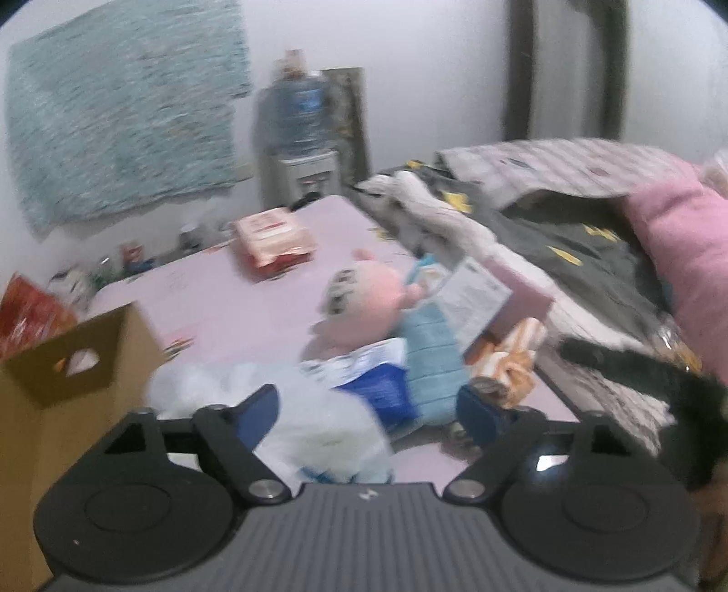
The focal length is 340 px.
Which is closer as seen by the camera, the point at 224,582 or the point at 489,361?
the point at 224,582

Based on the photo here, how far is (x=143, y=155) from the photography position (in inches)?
48.66

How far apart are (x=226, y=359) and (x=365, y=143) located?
5.125 feet

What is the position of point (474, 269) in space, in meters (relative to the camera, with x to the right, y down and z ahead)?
(0.119, -0.045, 0.364)

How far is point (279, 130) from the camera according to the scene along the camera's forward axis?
142.2cm

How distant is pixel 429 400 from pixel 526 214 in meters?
0.433

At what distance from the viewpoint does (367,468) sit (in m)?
0.213

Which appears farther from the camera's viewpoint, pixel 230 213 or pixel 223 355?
pixel 230 213

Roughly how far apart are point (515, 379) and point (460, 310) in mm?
102

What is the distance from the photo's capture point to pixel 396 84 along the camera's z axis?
1.609 m

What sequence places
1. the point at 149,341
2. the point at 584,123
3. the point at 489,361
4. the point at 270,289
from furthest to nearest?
1. the point at 584,123
2. the point at 270,289
3. the point at 149,341
4. the point at 489,361

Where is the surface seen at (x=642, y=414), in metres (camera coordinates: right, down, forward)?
(0.291, 0.109, 0.260)

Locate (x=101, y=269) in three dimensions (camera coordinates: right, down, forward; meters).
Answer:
(-1.351, -0.210, 1.332)

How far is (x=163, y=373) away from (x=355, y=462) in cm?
16.3

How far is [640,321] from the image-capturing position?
1.077ft

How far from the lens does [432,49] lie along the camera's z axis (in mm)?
1559

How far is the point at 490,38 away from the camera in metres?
1.645

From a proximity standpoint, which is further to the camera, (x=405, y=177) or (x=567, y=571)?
(x=405, y=177)

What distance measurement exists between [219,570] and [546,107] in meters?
2.986

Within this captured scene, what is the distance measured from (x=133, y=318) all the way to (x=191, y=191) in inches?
57.76

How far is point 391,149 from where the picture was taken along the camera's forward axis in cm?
183.8

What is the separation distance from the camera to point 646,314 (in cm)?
33.7

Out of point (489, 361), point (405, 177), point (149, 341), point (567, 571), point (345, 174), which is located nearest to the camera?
point (567, 571)
